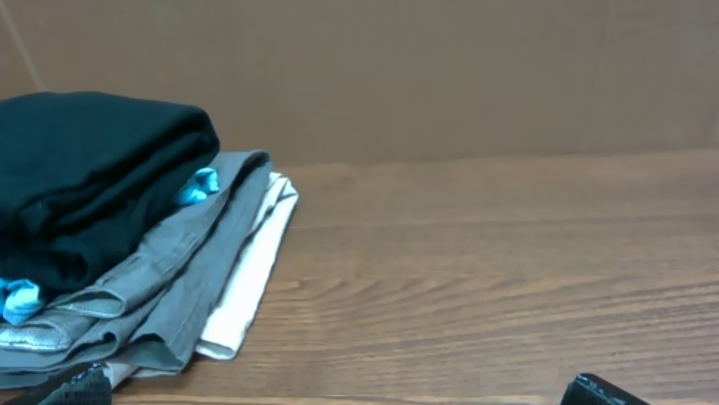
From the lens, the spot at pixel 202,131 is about 395mm away.
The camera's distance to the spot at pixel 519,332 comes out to 337mm.
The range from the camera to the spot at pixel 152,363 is 300mm.
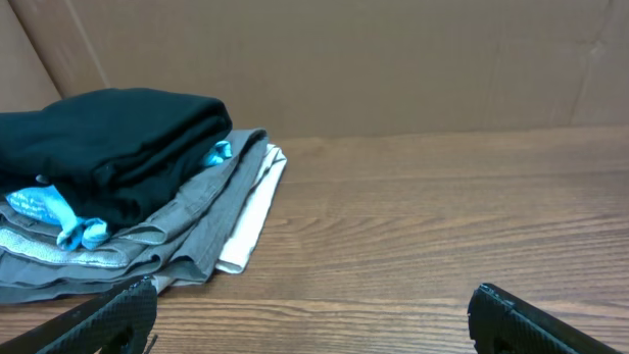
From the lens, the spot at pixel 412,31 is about 513mm away.
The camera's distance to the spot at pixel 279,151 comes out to 517mm.
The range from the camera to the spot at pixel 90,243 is 295mm.
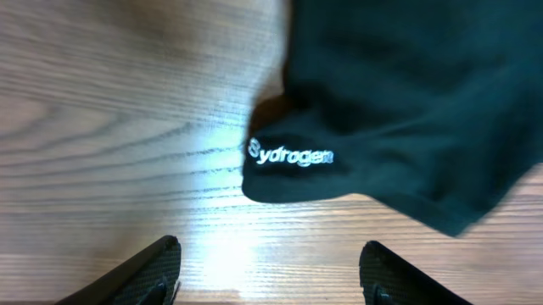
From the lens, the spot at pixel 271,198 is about 162mm away.
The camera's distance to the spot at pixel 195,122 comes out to 143mm.
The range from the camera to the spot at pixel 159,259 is 78mm.
